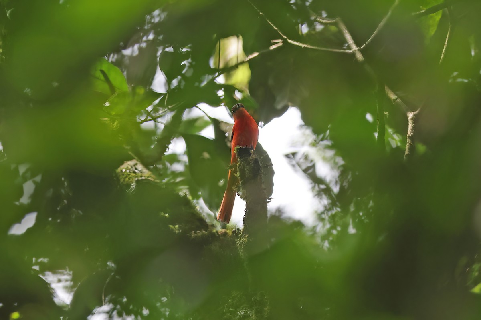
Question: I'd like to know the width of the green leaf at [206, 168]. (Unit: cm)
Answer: About 7 cm.

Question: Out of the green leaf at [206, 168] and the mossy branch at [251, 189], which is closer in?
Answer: The mossy branch, it seems.

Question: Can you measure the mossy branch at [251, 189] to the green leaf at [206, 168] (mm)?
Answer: I'd say 135 mm.

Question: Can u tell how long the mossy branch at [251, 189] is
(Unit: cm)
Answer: Around 13 cm long.

